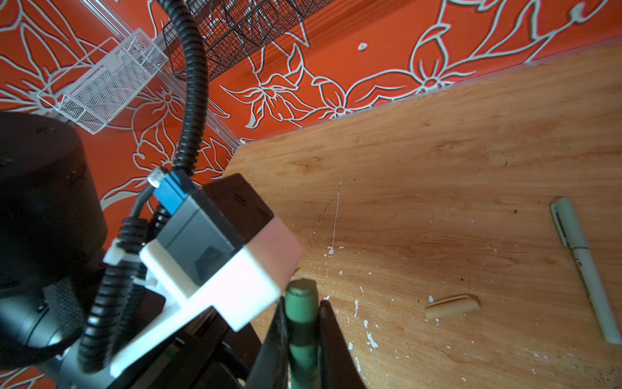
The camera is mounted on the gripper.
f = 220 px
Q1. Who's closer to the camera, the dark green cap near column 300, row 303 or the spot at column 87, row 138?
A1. the dark green cap near column 300, row 303

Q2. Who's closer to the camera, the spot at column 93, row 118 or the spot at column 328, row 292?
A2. the spot at column 328, row 292

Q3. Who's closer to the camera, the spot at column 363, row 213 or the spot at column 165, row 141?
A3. the spot at column 363, row 213

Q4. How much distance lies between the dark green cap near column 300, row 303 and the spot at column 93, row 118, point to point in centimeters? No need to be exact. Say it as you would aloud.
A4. sixty-eight centimetres

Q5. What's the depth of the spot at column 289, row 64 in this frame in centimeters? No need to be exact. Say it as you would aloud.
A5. fifty-nine centimetres

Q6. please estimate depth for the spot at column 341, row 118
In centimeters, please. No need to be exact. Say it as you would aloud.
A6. sixty-five centimetres

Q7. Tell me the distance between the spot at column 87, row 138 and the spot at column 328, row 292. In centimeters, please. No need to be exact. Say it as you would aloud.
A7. seventy-four centimetres

